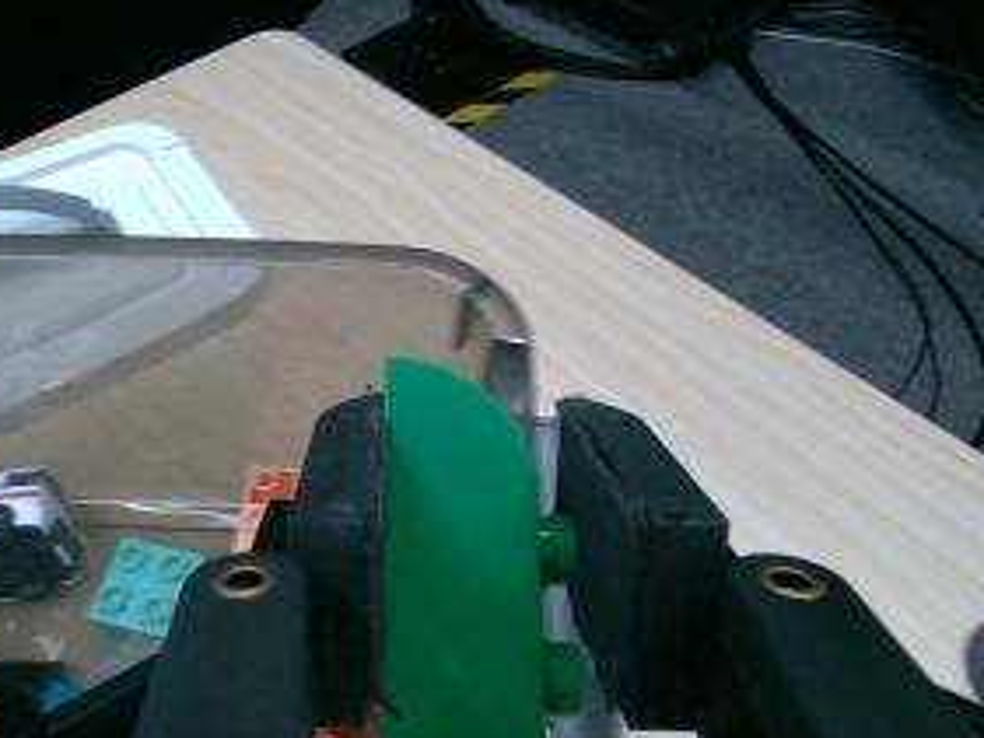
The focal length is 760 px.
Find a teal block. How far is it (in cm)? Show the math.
Pixel: (134, 603)
Opposite edges: (125, 626), (162, 547)
Apparent size = sqrt((162 - 125)^2 + (626 - 547)^2) = 87 px
Real size: about 3.0 cm
Depth = focal length * real size / apparent size = 760 * 3.0 / 87 = 26.2 cm
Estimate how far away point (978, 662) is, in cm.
28.7
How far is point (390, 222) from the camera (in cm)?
41.6
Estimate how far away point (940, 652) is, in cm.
28.3
